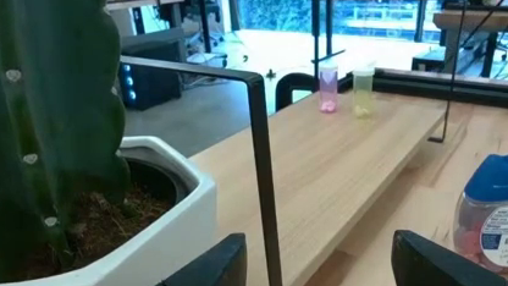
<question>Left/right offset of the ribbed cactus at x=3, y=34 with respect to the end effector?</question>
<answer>left by 0.089 meters</answer>
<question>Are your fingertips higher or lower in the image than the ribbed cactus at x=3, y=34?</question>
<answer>lower</answer>
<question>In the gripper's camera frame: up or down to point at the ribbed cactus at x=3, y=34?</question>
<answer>up</answer>
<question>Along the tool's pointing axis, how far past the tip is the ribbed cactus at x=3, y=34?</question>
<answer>0.021 meters</answer>
